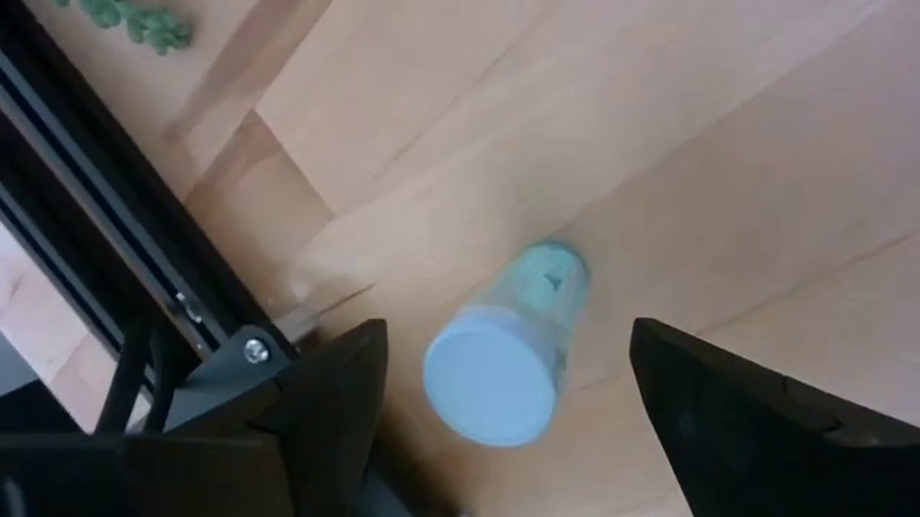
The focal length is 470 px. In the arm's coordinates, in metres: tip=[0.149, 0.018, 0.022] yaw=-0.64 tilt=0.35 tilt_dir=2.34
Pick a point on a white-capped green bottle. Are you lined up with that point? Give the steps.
White-capped green bottle: at (502, 358)
Going straight down, the gripper lands at: (507, 343)
Offset right in the picture ≈ 0.006 m
Offset up in the picture ≈ 0.011 m (as if seen from straight overhead; perspective puts the point's pixel below the landing spot)
Picture right, in the arm's axes = (cos(yaw), sin(yaw)) = (cos(-0.64), sin(-0.64)) = (0.802, -0.597)
Picture up, in the arm's axes = (-sin(yaw), cos(yaw)) = (0.597, 0.802)
Move = offset right × picture right + offset up × picture up = 0.006 × (0.802, -0.597) + 0.011 × (0.597, 0.802) = (0.011, 0.005) m
New position = tip + move = (0.149, 0.018) + (0.011, 0.005) = (0.160, 0.023) m
Distance to move = √(0.011² + 0.005²) = 0.012 m
Lined up (within 0.02 m)? 0.012 < 0.02, so yes
